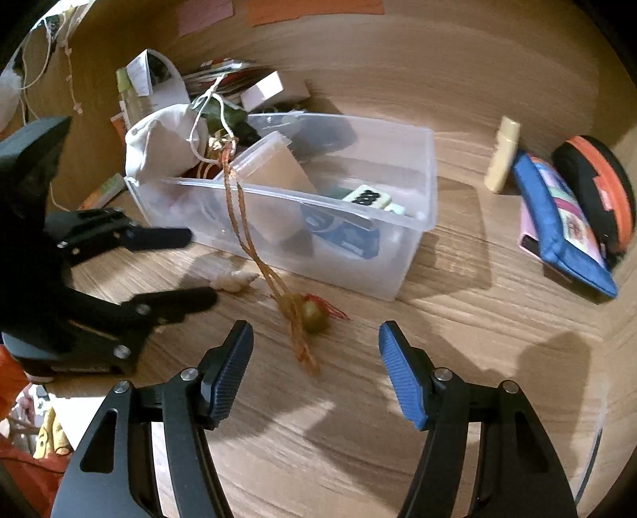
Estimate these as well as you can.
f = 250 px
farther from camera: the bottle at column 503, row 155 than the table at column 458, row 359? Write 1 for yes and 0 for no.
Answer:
1
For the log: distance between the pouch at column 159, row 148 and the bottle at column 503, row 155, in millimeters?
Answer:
The distance is about 338 mm.
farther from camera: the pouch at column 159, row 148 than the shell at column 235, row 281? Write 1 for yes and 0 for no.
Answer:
0
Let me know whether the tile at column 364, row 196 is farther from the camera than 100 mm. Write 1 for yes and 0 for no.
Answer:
1
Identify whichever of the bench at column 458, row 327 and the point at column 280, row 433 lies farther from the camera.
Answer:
Farther: the bench at column 458, row 327
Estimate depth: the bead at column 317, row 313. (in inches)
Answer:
5.7 in.
